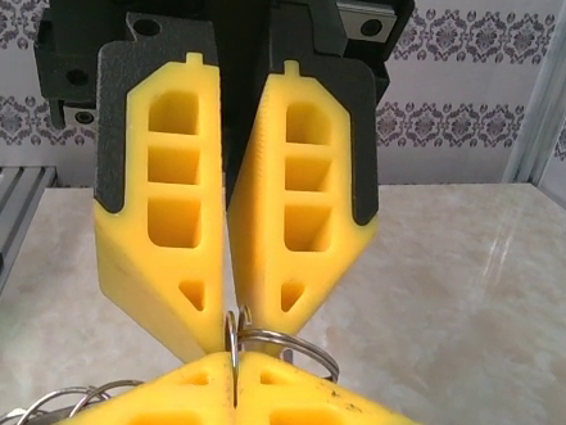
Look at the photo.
Operator: Taking 30 in as the threshold, is the spot at pixel (63, 330) beyond it from the camera? Yes or no?
Robot: no
Operator: Which sits closer to the camera, the spot at pixel (164, 412) or the spot at pixel (487, 212), in this frame?
Robot: Of the spot at pixel (164, 412) and the spot at pixel (487, 212), the shallower in depth is the spot at pixel (164, 412).
Operator: how far the spot at pixel (164, 412) from the spot at pixel (63, 330)
Robot: The segment joining the spot at pixel (164, 412) and the spot at pixel (63, 330) has a length of 16.1 in.
Operator: Tell me how far into the scene the spot at pixel (139, 355) sits, measured from the camera.
Robot: The spot at pixel (139, 355) has a depth from the camera of 16.5 in.
Operator: The spot at pixel (50, 198) is how far from the spot at pixel (487, 212)?
Robot: The spot at pixel (50, 198) lies at a distance from the spot at pixel (487, 212) of about 22.7 in.
Operator: Say how far the spot at pixel (139, 355) is from the spot at pixel (130, 253).
Robot: The actual distance between the spot at pixel (139, 355) and the spot at pixel (130, 253) is close to 14.0 in.
Operator: How far away does the spot at pixel (130, 253) sit from the point where this was shot?
Robot: The range from the camera to the spot at pixel (130, 253) is 3.7 in.
Operator: Of the spot at pixel (50, 198) and the spot at pixel (439, 397), which has the smaller depth?
Robot: Measured from the camera, the closer of the spot at pixel (50, 198) and the spot at pixel (439, 397) is the spot at pixel (439, 397).
